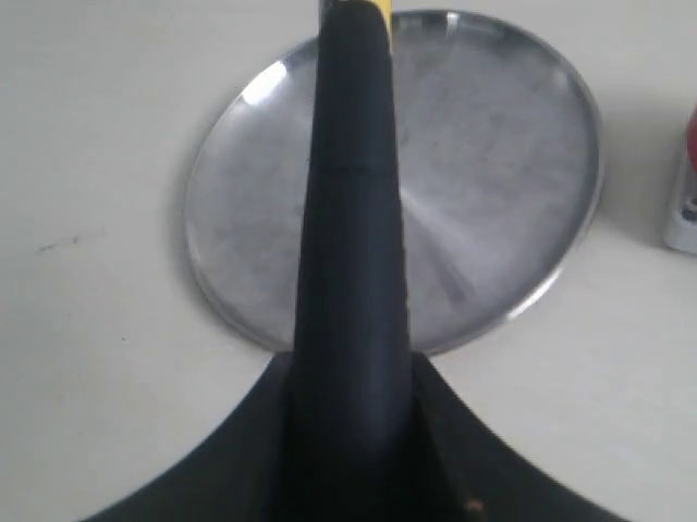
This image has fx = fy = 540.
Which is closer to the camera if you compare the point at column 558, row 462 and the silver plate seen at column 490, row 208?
It's the point at column 558, row 462.
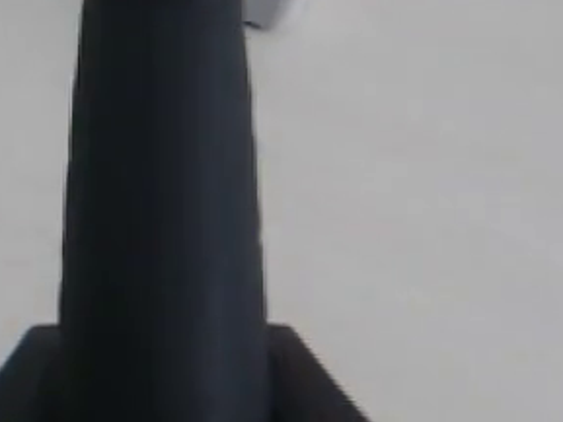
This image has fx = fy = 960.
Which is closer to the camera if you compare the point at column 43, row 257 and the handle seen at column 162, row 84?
It's the handle seen at column 162, row 84.
